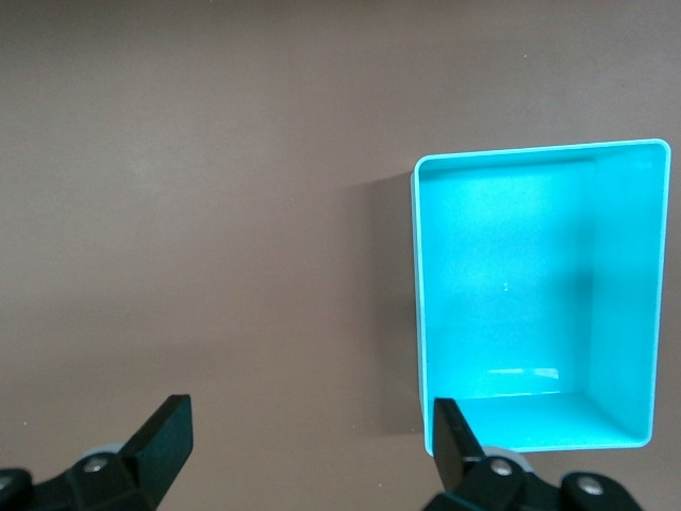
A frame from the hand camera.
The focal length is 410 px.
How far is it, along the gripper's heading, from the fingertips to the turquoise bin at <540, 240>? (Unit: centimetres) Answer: 33.9 cm
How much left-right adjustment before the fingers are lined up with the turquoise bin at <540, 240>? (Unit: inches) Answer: 10.0 in to the right
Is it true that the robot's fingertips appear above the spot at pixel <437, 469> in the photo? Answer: yes
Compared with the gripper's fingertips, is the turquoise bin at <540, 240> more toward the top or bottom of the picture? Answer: top
